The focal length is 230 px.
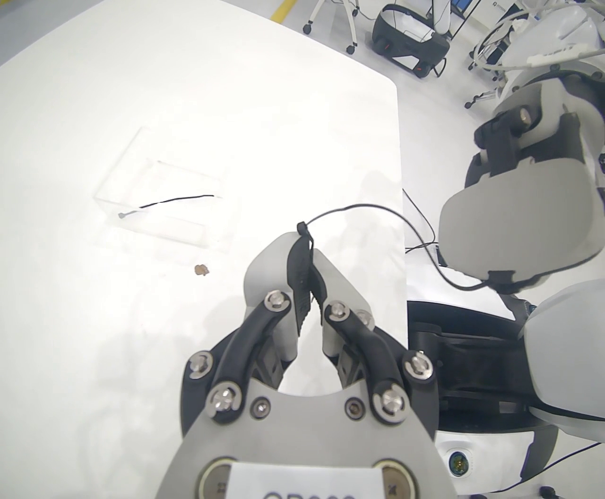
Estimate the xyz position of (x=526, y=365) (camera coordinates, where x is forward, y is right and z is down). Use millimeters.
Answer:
(568, 600, 320)

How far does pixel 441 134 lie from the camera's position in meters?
1.790

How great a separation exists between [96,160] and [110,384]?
0.734 feet

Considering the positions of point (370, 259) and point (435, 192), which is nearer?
point (370, 259)

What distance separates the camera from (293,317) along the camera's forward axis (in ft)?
0.300

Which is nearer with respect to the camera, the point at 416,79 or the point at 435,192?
the point at 435,192

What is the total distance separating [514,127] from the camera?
0.089 meters

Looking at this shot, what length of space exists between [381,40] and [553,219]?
269.8 cm

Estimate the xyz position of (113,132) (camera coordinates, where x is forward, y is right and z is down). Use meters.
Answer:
(0.248, -0.225, -0.137)

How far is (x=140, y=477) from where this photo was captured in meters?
0.150

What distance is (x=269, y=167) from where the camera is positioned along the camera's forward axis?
301 millimetres

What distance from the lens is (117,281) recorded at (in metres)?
0.196

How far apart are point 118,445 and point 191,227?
191 mm

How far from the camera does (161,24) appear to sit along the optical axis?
346mm

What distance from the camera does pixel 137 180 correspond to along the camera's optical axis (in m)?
0.237

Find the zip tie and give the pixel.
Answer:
[351,206]

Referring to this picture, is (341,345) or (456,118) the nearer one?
(341,345)

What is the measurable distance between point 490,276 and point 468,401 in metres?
0.762
